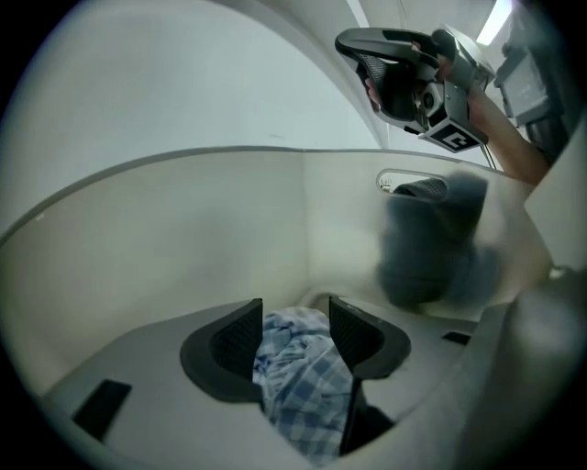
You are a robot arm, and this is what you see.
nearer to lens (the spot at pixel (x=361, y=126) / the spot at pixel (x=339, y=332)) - the spot at pixel (x=339, y=332)
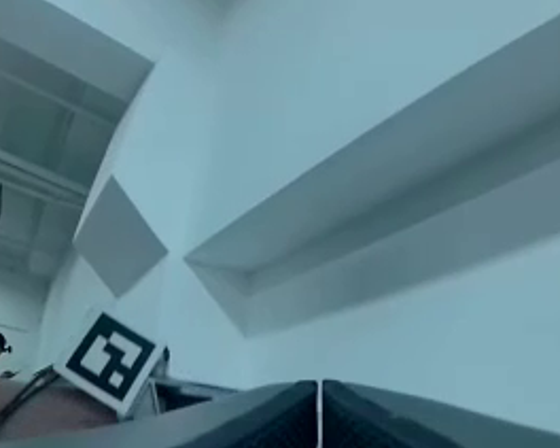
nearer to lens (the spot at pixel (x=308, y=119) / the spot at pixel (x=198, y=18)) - the spot at pixel (x=308, y=119)
